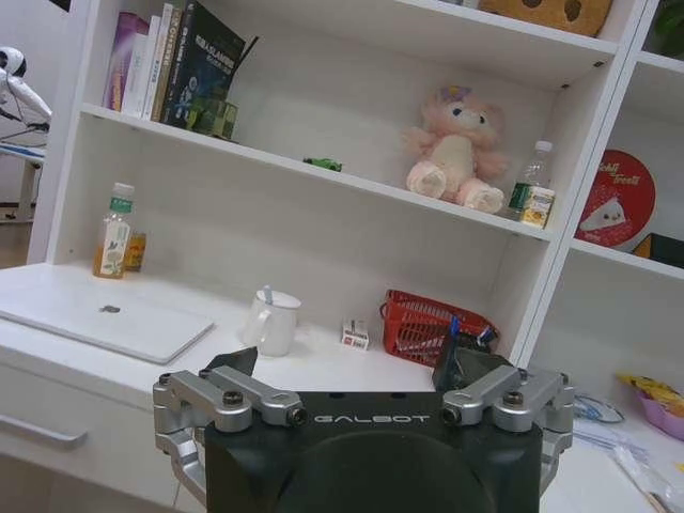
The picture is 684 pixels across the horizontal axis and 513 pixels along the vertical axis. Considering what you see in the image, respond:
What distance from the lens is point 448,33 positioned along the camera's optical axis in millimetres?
824

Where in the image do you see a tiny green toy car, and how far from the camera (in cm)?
(321, 162), 85.8 cm

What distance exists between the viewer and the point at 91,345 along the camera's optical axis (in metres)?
0.594

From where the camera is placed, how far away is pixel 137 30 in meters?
0.864

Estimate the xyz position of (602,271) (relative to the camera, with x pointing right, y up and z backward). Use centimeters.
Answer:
(64.7, -3.3, -101.0)

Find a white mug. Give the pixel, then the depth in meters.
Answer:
(270, 321), 0.722 meters

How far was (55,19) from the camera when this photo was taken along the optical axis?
4137mm

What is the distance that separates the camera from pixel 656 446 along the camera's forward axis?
2.660 ft

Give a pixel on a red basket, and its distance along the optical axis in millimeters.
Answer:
(433, 326), 878 millimeters

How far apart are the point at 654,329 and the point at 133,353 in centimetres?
115.4

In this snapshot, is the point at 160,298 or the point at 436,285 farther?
the point at 436,285

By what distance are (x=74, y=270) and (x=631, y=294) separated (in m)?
1.289

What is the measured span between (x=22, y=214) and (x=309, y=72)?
419.0 cm

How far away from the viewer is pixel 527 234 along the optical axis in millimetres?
784

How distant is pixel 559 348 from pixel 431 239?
0.427 m

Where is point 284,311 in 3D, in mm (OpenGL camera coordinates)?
(-90, -92, -726)

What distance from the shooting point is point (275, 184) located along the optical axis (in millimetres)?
1055

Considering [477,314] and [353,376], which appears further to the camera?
[477,314]

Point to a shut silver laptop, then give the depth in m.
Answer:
(103, 315), 0.675 m

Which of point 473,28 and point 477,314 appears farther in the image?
point 477,314

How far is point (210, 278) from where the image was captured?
1102 millimetres
